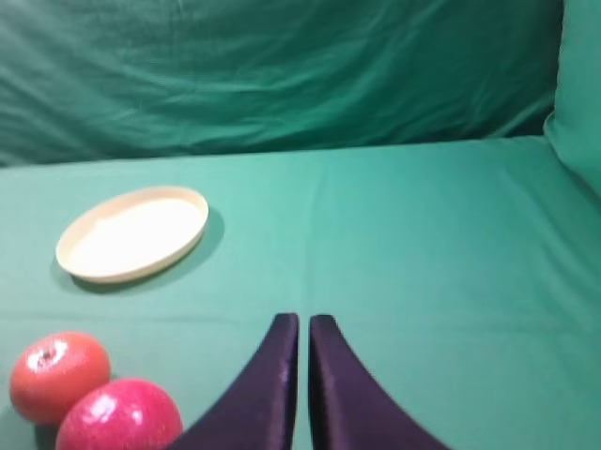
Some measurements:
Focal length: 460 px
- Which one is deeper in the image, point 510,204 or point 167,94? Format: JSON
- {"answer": "point 167,94"}
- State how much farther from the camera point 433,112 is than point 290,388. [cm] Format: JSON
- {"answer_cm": 60.4}
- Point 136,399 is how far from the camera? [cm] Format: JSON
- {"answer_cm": 31.0}
